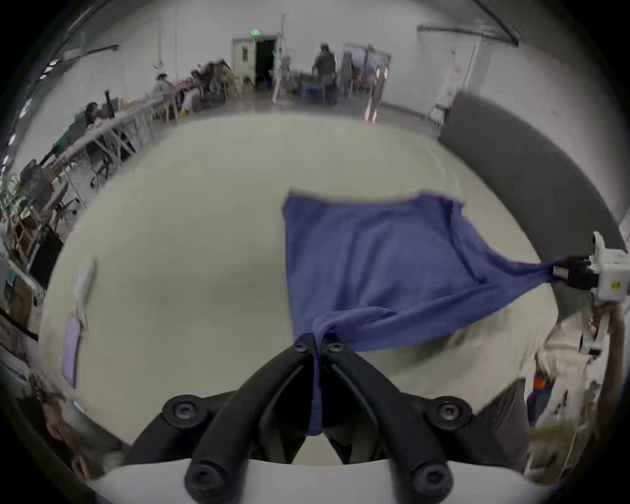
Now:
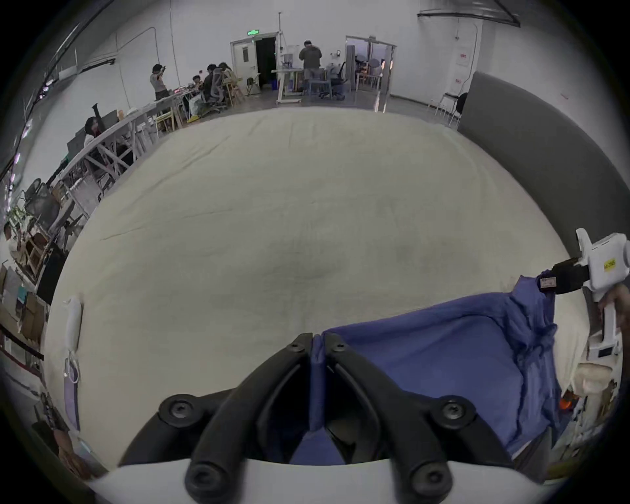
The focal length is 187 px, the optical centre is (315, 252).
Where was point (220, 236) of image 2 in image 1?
[233, 211]
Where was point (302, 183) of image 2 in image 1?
[296, 178]
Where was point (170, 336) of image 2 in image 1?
[190, 282]
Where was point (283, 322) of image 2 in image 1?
[282, 268]
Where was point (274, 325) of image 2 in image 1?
[275, 271]
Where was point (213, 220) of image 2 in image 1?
[225, 200]
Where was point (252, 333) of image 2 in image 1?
[258, 276]
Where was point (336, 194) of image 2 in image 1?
[322, 187]
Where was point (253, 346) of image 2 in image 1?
[259, 284]
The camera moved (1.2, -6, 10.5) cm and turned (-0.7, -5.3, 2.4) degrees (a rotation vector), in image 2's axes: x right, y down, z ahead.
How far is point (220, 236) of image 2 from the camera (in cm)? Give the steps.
Same point in image 1: (233, 211)
Lens distortion: too large to triangulate
Depth ≈ 29.3 cm
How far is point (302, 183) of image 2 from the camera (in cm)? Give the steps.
Same point in image 1: (296, 178)
Lens distortion: small
Without the rotation = (296, 178) rotated by (0.7, 5.3, -2.4) degrees = (310, 176)
Shift in x = 310 - 302 = 8 px, too small to triangulate
Depth ≈ 37.6 cm
